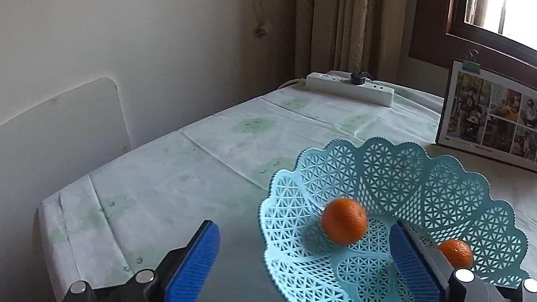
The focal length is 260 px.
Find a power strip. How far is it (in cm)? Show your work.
Pixel: (369, 92)
Opposite edges: (306, 78), (393, 96)
Span in the image = √((393 - 306)² + (96 - 78)²) = 89 px
True span ≈ 18.5 cm
Distance = focal length × true span / span in the image = 260 × 18.5 / 89 = 54.0 cm
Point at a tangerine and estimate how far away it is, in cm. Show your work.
Pixel: (343, 217)
Opposite edges: (334, 242), (355, 200)
Span in the image = √((355 - 334)² + (242 - 200)²) = 47 px
True span ≈ 3.7 cm
Distance = focal length × true span / span in the image = 260 × 3.7 / 47 = 20.5 cm
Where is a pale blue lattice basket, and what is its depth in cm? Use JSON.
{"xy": [350, 292], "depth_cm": 17.1}
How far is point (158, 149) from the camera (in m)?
0.315
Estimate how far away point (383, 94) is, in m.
0.489
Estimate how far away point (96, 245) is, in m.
0.174
